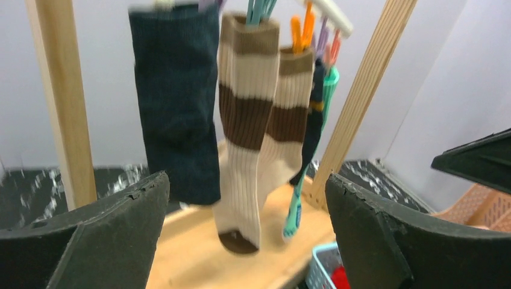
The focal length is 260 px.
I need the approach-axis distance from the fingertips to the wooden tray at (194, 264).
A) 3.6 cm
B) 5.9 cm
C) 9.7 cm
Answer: B
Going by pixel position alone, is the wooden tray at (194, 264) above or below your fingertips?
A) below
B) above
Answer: A
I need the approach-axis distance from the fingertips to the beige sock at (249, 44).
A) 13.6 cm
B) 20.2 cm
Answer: A
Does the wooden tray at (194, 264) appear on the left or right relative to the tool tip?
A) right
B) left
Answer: B
